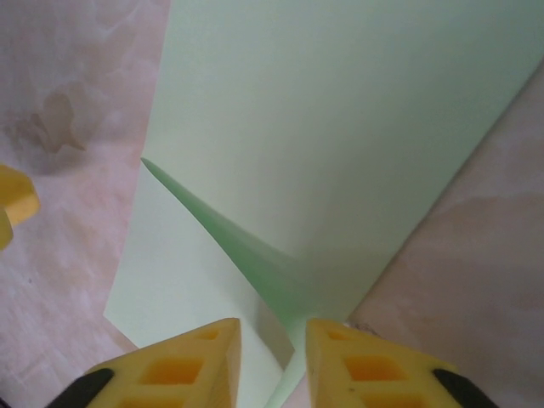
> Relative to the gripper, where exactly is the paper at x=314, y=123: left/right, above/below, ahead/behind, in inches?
0.4 to the right, then 2.1 up, then 0.8 forward
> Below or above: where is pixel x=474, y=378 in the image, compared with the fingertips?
below
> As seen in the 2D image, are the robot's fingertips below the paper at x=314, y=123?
yes
